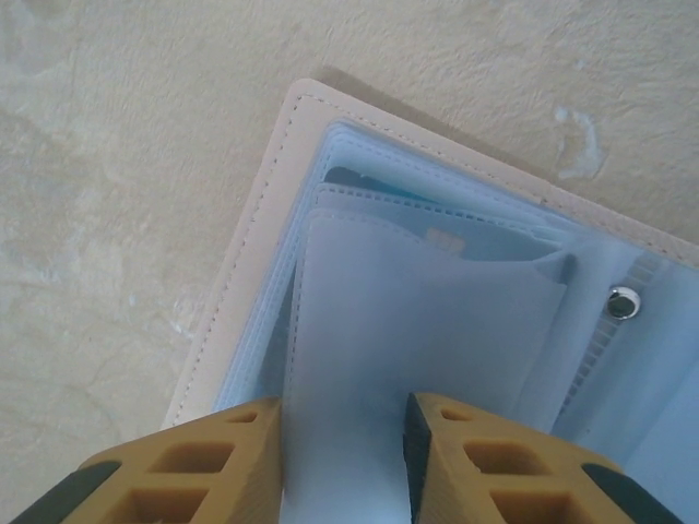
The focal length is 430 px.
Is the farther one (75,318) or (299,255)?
(75,318)

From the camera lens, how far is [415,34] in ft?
0.305

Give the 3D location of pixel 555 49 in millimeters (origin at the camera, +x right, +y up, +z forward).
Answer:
(42, 42, 86)

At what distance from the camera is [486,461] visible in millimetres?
73

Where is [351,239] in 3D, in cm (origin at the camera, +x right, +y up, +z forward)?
(0.1, 0.4, 8.6)

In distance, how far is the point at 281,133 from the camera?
10.4 centimetres

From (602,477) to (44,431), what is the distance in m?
0.155

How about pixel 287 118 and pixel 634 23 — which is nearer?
pixel 634 23

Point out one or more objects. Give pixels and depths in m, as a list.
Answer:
- small metal snap (622, 302): 0.083 m
- card holder (437, 306): 0.087 m

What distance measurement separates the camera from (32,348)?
134 mm

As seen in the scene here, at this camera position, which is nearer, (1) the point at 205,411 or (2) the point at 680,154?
(2) the point at 680,154

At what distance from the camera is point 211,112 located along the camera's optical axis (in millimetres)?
108

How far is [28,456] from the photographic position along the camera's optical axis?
140 mm

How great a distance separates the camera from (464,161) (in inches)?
3.65

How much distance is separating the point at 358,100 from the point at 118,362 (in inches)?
3.94

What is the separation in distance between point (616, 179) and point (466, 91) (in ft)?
0.116

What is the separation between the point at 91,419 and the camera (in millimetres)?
131

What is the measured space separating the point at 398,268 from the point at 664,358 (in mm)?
54
